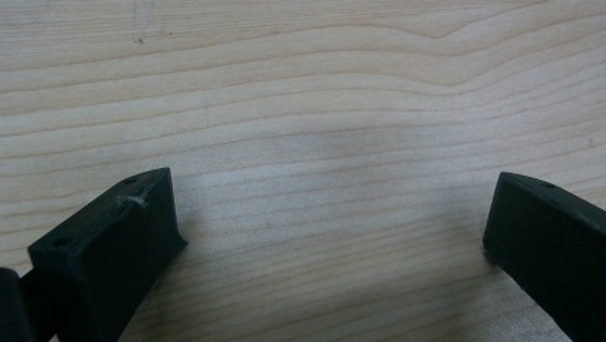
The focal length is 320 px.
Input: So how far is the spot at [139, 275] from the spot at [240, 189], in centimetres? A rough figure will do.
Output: 4 cm.
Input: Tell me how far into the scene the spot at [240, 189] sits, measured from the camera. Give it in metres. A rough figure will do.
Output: 0.10 m.
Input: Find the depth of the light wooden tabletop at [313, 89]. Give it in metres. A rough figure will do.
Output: 0.12 m.
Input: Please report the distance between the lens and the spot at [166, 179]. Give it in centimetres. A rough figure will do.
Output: 8 cm.
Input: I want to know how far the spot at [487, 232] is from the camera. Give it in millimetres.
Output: 95 mm.
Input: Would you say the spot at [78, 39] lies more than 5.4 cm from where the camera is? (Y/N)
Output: Y.
